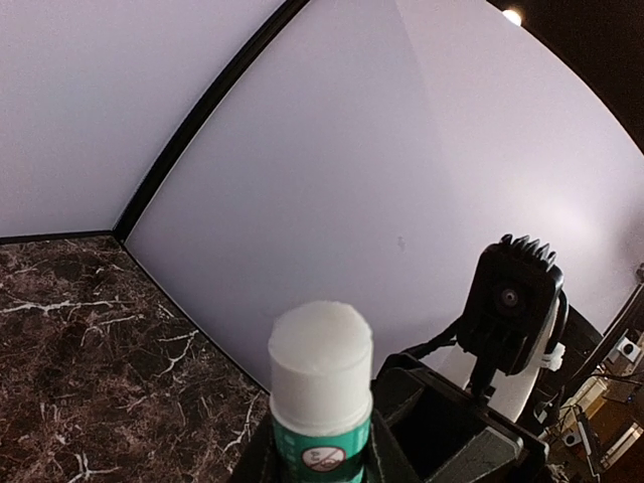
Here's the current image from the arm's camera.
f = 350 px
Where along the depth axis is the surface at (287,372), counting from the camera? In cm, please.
6.1 cm.
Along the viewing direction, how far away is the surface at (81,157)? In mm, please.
504 mm.
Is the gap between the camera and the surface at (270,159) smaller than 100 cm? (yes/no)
Yes.
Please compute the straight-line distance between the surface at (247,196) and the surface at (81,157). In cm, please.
34.3 cm.
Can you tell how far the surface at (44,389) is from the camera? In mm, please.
305 mm.
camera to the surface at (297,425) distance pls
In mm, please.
63 mm.
